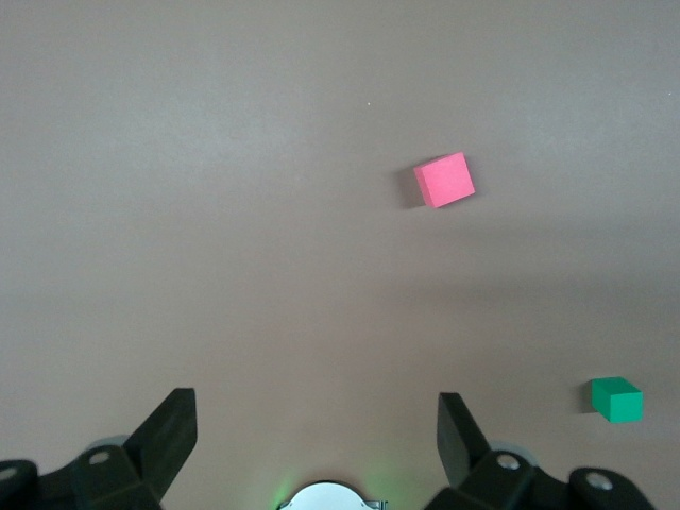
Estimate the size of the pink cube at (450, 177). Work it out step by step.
True size ≈ 6.5 cm
Opposite edges: (421, 189), (467, 172)
Size in the image = √((467 - 421)² + (189 - 172)²) = 49 px
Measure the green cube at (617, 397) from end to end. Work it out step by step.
True size ≈ 7.0 cm
Opposite edges: (617, 377), (617, 422)
Size in the image = 422 - 377 = 45 px
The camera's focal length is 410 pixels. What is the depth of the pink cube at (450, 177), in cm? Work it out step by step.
Depth = focal length · true size / size in the image = 410 · 6.5 / 49 = 54.4 cm
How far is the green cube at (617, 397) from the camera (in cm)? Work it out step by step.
Depth = focal length · true size / size in the image = 410 · 7.0 / 45 = 63.8 cm
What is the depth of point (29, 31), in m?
0.57
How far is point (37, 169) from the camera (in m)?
0.61
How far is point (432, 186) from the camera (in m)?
0.56
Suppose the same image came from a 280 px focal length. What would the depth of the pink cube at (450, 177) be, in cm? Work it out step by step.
Depth = focal length · true size / size in the image = 280 · 6.5 / 49 = 37.1 cm
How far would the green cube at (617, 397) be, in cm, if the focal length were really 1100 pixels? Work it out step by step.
Depth = focal length · true size / size in the image = 1100 · 7.0 / 45 = 171.1 cm
